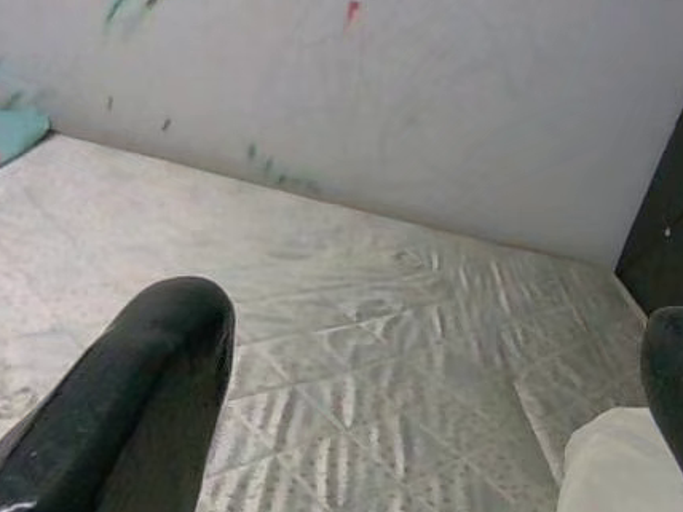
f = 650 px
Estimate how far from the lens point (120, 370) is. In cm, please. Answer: Looks like 7.4 centimetres.
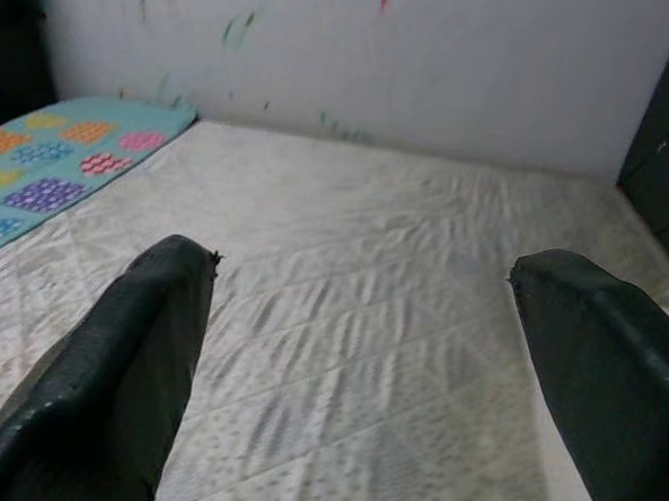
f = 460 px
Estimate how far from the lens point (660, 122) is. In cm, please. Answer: Looks like 104.2 centimetres.
